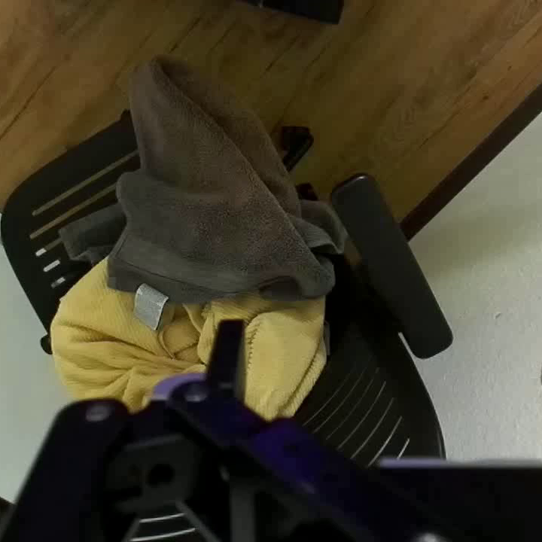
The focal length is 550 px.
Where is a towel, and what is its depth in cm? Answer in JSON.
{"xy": [117, 356], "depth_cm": 75.6}
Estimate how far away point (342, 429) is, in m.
0.726
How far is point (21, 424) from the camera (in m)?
1.005
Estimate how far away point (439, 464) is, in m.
0.098
